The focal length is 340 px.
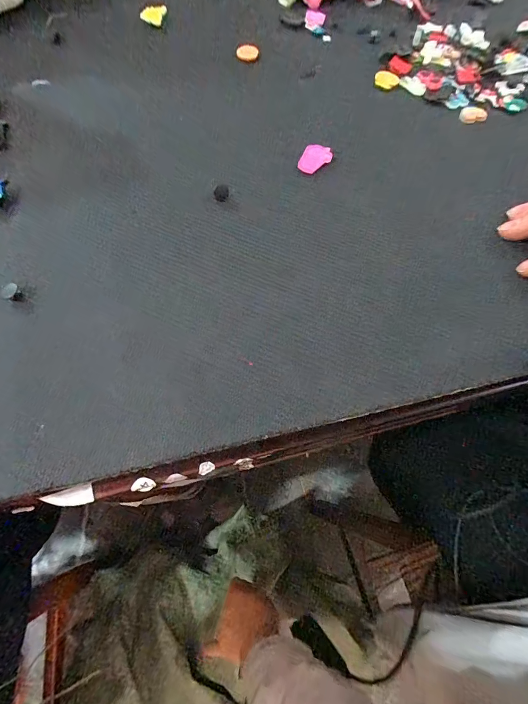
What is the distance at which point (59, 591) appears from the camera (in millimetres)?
545

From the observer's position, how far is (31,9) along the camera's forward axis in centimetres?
36.6

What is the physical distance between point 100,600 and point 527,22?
3.238 feet

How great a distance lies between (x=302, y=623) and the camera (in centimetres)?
37.7

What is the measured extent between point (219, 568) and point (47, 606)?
0.900 ft

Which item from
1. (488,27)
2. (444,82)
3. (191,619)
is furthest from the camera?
(191,619)

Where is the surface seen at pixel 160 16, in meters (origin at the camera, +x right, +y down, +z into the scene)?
(-0.112, -0.365, 0.368)

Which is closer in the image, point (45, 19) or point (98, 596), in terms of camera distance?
point (45, 19)

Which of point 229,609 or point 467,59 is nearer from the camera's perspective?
point 467,59

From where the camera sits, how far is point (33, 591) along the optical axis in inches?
20.96

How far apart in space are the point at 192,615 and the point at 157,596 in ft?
0.220

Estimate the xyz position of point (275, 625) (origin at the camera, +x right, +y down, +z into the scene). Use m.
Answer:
(0.014, 0.348, 0.427)

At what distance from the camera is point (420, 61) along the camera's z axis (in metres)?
0.356

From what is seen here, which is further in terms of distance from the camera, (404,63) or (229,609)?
(229,609)

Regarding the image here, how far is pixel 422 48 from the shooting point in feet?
1.195

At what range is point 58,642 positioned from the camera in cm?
51.3

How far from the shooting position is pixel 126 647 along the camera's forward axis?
0.523 m

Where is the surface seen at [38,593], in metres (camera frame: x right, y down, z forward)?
(-0.361, 0.386, 0.534)

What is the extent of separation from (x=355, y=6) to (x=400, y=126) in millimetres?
196

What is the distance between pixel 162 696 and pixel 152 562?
174 mm

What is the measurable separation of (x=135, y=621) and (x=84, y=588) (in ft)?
0.330

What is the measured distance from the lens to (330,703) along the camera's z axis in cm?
27.5

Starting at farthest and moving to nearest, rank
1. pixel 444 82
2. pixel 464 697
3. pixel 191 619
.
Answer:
1. pixel 191 619
2. pixel 444 82
3. pixel 464 697
